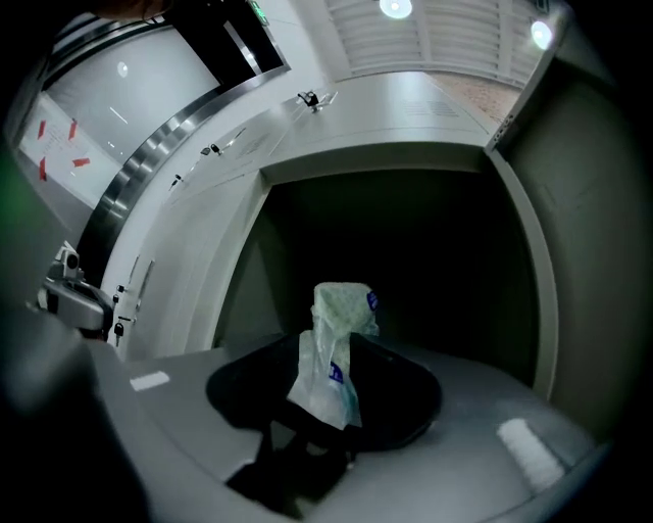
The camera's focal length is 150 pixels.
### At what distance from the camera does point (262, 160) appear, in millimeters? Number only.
182

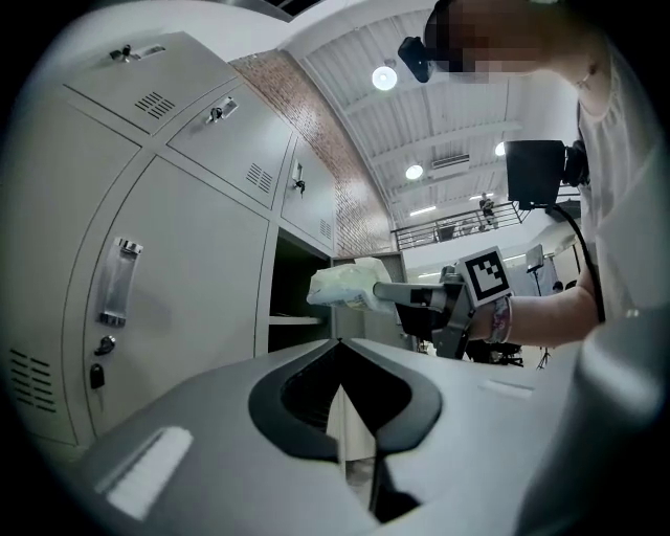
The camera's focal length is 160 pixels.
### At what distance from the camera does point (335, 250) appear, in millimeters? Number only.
600

